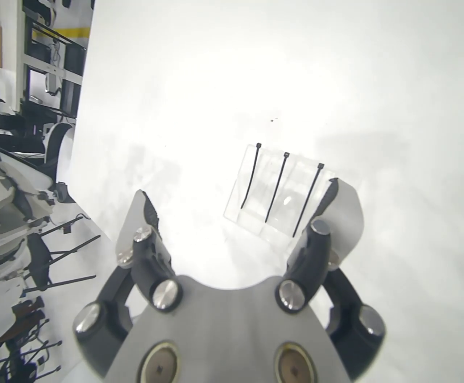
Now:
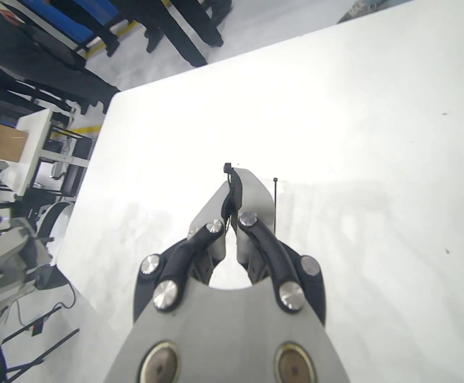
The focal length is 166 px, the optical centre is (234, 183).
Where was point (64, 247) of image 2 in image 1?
[71, 177]
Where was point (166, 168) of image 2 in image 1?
[177, 107]
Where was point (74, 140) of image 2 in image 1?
[62, 45]
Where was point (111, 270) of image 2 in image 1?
[121, 209]
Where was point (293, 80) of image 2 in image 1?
out of view
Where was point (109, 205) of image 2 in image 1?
[111, 141]
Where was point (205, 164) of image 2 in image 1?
[229, 109]
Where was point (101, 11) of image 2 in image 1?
out of view
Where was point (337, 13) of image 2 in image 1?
out of view
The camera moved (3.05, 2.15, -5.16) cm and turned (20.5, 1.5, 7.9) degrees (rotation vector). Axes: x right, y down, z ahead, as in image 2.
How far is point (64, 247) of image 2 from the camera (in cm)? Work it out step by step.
In image 1: (71, 177)
Lens distortion: too large to triangulate
Estimated depth ≈ 48.1 cm
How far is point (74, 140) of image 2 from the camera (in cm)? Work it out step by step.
In image 1: (62, 45)
Lens distortion: too large to triangulate
Estimated depth ≈ 165.1 cm
